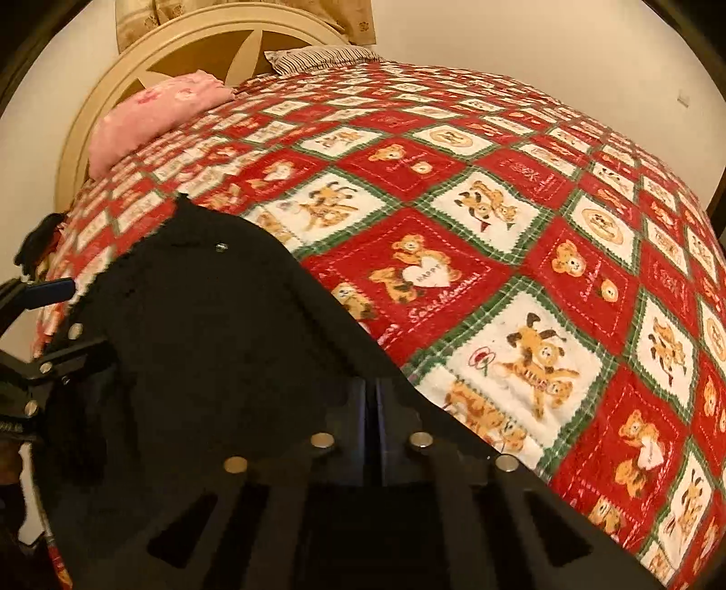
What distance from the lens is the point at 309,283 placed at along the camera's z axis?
0.175 meters

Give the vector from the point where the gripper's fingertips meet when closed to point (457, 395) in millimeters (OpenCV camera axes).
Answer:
(46, 6, 5)

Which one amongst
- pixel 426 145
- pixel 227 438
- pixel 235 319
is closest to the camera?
pixel 227 438

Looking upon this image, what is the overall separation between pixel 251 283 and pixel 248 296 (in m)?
0.011

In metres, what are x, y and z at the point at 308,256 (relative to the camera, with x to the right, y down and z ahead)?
(-0.042, -0.040, 0.195)

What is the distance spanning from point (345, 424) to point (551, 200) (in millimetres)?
282

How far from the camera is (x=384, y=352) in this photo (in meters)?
0.147

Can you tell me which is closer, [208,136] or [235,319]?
[235,319]

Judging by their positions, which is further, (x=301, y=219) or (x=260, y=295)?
(x=301, y=219)

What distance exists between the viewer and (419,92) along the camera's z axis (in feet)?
1.616

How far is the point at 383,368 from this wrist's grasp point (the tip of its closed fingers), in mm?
16

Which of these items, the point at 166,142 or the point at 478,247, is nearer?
the point at 478,247

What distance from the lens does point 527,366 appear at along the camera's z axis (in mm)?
137

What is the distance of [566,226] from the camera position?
0.654 feet

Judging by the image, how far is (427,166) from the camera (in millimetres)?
251

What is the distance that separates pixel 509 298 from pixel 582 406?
8.4 centimetres

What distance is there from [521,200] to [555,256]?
7.3cm

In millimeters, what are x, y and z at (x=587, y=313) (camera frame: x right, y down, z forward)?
(156, 1, 151)

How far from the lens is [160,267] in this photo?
0.648ft

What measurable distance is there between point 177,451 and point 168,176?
44.8cm

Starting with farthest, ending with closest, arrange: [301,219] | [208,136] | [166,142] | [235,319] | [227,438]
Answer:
[166,142], [208,136], [301,219], [235,319], [227,438]

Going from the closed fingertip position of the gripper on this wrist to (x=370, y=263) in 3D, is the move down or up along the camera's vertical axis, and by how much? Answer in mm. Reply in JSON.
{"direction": "up", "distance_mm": 70}

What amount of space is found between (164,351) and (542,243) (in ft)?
0.963

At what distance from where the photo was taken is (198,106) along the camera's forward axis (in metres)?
0.594

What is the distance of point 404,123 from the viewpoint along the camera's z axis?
1.102 feet

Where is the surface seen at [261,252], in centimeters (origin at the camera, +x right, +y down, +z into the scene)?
(-7.9, -4.5, 19.6)

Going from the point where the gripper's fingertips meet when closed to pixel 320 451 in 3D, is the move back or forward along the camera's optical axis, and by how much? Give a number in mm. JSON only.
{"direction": "back", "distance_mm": 57}
